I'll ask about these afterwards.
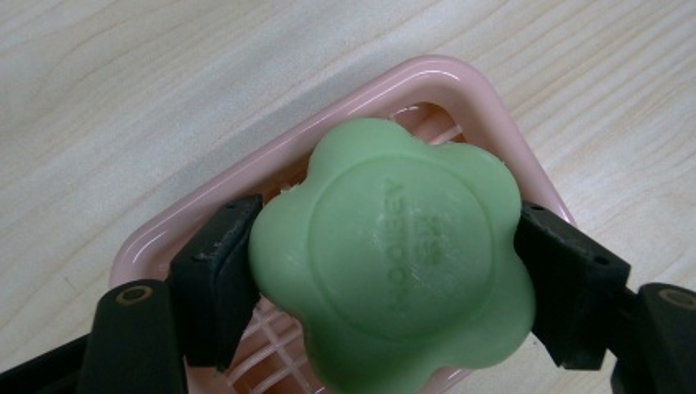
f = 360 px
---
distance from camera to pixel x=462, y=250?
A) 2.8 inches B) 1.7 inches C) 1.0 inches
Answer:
A)
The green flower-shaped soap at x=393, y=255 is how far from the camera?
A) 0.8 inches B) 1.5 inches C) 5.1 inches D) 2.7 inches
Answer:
D)
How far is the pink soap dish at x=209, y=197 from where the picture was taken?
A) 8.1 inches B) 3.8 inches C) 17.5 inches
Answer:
B)
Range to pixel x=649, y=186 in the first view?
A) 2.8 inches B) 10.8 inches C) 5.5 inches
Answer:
C)
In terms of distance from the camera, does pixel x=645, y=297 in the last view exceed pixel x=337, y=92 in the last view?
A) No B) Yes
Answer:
A)
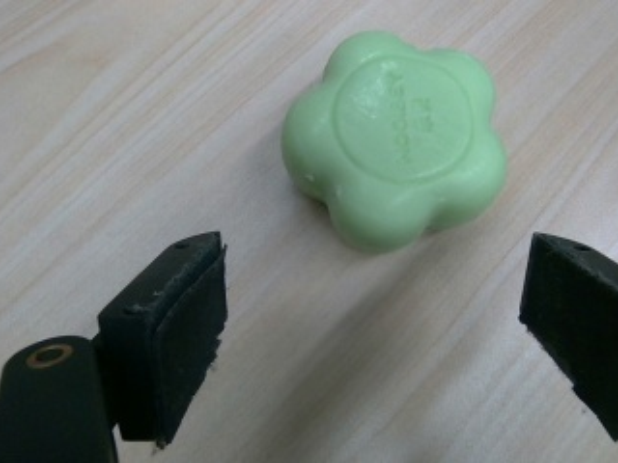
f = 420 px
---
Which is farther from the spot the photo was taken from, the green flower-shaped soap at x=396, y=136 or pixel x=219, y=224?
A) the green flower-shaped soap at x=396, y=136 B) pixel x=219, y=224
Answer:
B)
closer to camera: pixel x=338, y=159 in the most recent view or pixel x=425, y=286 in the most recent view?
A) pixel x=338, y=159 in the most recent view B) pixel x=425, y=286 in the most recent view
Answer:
A)
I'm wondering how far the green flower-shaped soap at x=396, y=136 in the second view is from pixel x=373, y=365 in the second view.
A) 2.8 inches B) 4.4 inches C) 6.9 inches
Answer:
A)
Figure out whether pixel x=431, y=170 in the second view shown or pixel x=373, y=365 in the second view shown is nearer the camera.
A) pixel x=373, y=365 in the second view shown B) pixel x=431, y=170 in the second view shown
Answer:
B)
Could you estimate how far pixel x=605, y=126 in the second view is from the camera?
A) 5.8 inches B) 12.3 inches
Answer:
A)
